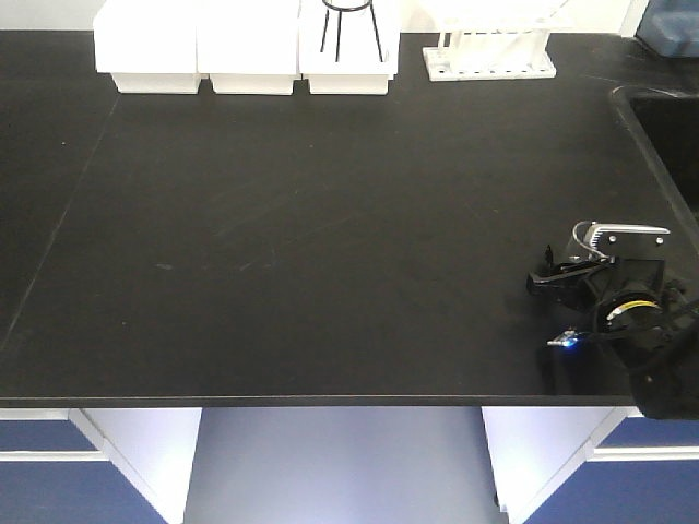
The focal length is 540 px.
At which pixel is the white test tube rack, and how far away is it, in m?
(489, 39), 0.921 m
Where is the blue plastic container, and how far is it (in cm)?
(671, 27), 95.4 cm
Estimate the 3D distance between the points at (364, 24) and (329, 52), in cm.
9.9
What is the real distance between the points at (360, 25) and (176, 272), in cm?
63.2
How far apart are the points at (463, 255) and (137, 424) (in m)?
0.566
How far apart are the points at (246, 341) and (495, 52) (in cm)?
66.7
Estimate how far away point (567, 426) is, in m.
0.827
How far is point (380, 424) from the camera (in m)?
1.338
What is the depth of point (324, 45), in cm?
99.9
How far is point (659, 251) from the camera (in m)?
0.519
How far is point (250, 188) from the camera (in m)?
0.759
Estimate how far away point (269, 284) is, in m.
0.648
